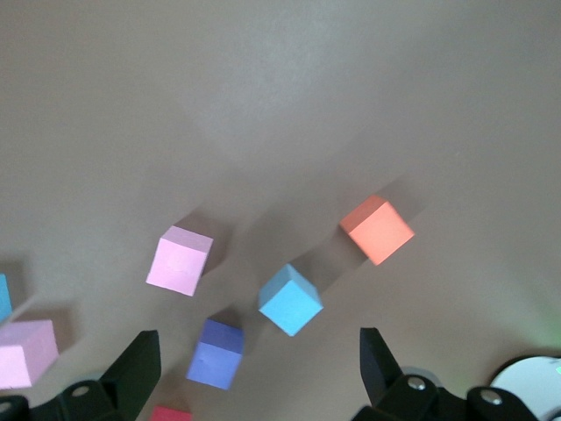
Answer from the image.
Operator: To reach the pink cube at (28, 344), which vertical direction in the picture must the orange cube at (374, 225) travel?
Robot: Down.
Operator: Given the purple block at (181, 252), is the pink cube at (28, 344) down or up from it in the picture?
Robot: Down.
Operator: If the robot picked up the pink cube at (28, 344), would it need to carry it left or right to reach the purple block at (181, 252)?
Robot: Right.
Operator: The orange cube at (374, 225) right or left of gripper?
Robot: Right.
